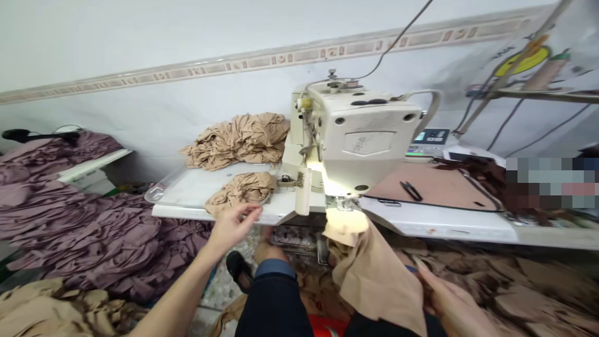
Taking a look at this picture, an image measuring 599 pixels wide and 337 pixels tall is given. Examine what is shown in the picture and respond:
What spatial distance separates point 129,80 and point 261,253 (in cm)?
120.9

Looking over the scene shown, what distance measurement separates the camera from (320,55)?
63.9cm

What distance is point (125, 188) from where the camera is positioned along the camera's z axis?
121.3 centimetres

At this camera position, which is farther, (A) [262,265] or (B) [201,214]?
(A) [262,265]

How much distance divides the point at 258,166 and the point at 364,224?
488mm

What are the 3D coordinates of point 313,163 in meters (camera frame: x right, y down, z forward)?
(0.019, -0.011, 0.257)

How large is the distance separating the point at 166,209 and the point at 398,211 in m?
0.709

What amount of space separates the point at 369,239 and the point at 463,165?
1.759ft

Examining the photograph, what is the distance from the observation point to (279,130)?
2.278 feet

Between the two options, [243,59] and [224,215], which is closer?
[224,215]

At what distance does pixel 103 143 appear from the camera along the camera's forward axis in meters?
0.836

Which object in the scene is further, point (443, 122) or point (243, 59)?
point (443, 122)

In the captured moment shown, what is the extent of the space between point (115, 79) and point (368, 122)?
1.184 metres

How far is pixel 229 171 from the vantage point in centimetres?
66.6

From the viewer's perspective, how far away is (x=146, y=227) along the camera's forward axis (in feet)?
2.611

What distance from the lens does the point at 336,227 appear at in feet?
1.020

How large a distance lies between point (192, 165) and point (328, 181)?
0.691 metres

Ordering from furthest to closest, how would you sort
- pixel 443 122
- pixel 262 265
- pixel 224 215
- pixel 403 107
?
pixel 443 122
pixel 262 265
pixel 224 215
pixel 403 107

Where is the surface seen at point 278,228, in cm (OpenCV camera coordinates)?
(-16.5, 58.1, 123.0)

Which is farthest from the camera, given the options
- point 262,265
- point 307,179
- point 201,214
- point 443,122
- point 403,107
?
point 443,122

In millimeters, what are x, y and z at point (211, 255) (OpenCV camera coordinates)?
(-159, 209, 285)

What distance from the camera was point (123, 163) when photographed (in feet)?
3.678

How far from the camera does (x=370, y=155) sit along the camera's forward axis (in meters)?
0.203
